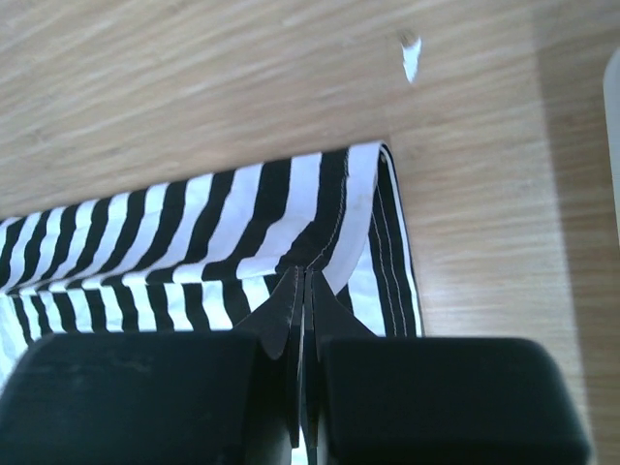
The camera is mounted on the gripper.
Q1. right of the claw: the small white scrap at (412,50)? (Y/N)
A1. Y

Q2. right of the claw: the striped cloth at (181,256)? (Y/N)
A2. N

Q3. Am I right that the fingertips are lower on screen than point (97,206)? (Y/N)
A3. Y

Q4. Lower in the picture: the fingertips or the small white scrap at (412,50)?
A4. the fingertips

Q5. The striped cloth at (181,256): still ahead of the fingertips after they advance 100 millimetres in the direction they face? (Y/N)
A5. N

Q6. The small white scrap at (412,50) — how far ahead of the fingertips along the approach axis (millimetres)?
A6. 112 millimetres

